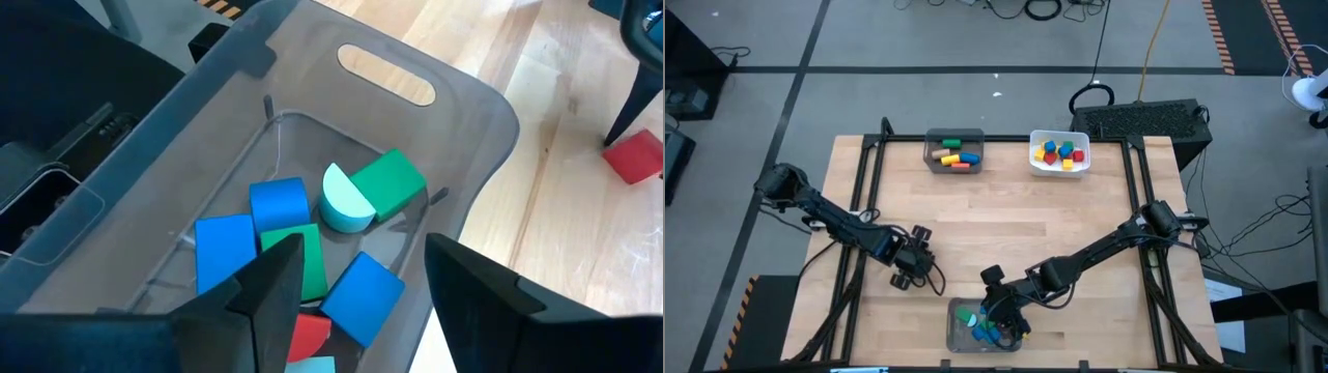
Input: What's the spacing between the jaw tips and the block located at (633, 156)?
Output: ~24.5 centimetres
